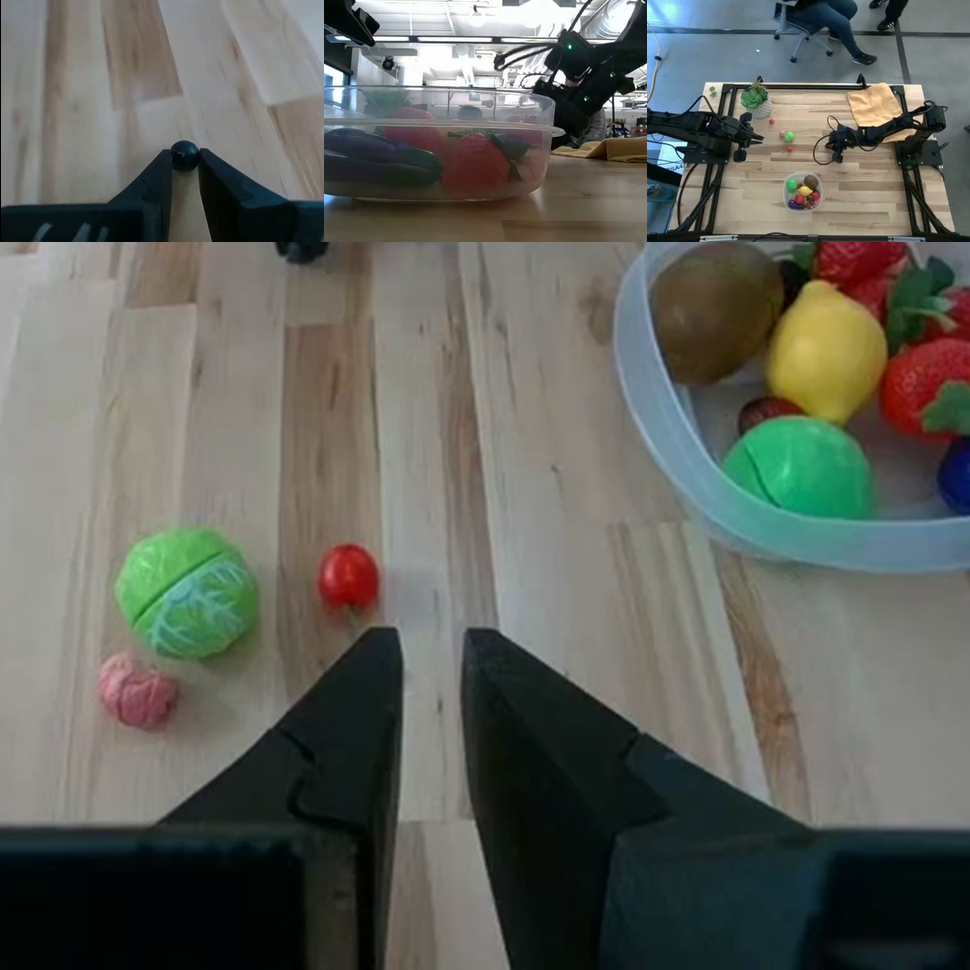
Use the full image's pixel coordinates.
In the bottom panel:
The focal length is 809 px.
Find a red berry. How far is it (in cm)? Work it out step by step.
Location: (349, 576)
Opposite edges: (349, 543), (349, 609)
Apparent size = 609 - 543 = 66 px
Actual size ≈ 2.4 cm
Distance from the camera = focal length × actual size / apparent size = 809 × 2.4 / 66 = 29.4 cm
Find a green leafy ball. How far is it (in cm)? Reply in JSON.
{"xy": [184, 592], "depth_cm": 27.9}
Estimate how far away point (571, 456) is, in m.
0.336
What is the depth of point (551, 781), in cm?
7.2
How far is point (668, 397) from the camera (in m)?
0.310
